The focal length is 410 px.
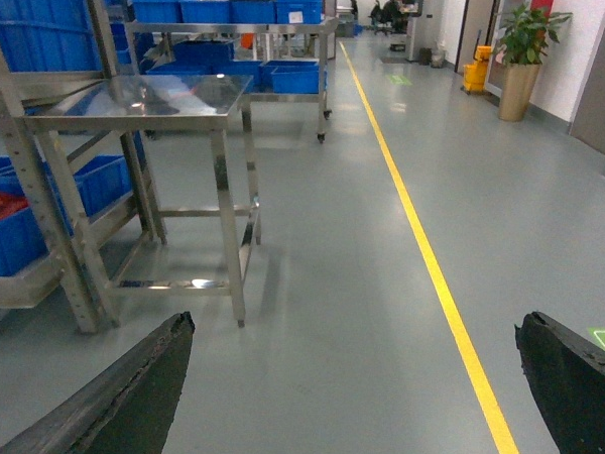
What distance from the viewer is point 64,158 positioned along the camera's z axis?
1185 mm

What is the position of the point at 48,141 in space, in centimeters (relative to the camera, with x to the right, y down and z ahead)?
(-69.5, -23.4, 113.7)

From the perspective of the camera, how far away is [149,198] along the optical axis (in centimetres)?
186.2

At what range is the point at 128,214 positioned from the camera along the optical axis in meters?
1.862

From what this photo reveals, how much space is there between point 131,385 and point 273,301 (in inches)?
61.89

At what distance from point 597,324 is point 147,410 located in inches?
72.51

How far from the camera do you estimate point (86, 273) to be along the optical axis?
148.5 cm

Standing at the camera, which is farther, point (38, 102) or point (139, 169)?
point (139, 169)

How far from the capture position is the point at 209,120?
109.3cm

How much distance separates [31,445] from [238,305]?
4.631 ft

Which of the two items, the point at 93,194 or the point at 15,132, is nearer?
the point at 15,132

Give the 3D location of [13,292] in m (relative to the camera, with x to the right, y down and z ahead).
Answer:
(-0.828, 0.187, 1.186)

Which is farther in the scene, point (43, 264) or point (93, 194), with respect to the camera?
point (93, 194)

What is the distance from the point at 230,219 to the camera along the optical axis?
1.256m

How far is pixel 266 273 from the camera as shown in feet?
5.846

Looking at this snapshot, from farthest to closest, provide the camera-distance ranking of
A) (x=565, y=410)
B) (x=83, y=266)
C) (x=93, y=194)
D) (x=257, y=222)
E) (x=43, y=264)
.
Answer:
(x=257, y=222)
(x=93, y=194)
(x=83, y=266)
(x=43, y=264)
(x=565, y=410)

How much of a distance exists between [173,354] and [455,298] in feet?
5.544

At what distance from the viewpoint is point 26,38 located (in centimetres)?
131.0

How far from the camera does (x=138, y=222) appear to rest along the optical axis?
7.210 feet

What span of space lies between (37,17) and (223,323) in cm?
117.3

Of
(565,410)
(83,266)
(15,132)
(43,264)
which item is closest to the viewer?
(565,410)

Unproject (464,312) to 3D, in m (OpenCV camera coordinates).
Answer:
(0.630, 0.333, 1.551)

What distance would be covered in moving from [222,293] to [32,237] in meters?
0.607
